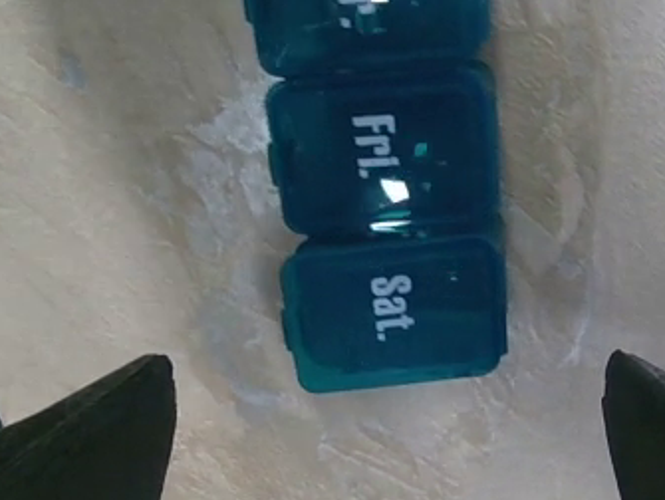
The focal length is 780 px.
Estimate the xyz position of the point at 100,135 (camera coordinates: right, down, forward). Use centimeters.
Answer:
(-5.2, -2.5, 18.0)

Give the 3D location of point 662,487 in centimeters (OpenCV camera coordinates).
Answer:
(5.0, 3.6, 11.3)

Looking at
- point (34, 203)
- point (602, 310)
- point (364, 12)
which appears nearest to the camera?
point (364, 12)

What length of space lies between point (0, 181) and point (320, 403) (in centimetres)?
9.3

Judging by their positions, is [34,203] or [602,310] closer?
[602,310]

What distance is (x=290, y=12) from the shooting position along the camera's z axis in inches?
5.21

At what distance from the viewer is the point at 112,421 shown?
118mm

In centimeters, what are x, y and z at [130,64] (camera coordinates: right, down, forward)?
(-4.3, -3.9, 17.1)

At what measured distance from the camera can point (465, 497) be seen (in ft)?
0.61

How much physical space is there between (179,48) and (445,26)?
0.211 ft

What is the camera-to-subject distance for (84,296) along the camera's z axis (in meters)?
0.20

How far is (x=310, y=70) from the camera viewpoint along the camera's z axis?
13.5cm

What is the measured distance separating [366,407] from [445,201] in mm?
68

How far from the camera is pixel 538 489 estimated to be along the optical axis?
0.18 metres

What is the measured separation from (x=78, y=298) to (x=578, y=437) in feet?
0.41

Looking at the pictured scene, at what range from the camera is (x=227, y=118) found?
0.17m

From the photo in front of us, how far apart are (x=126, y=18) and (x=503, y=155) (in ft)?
0.27

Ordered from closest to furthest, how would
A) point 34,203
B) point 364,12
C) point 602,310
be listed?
point 364,12, point 602,310, point 34,203

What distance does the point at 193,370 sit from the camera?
19.6 centimetres

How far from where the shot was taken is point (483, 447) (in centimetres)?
17.9

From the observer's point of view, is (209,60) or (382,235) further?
(209,60)

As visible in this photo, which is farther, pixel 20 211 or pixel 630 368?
pixel 20 211

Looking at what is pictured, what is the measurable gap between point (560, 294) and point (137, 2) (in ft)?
0.35
